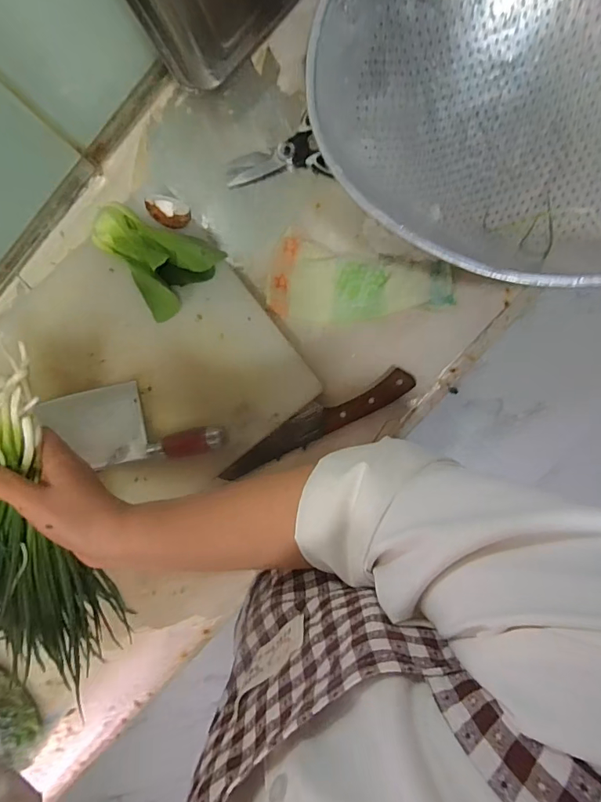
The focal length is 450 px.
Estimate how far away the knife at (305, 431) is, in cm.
55.8
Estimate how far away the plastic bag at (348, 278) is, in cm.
54.9
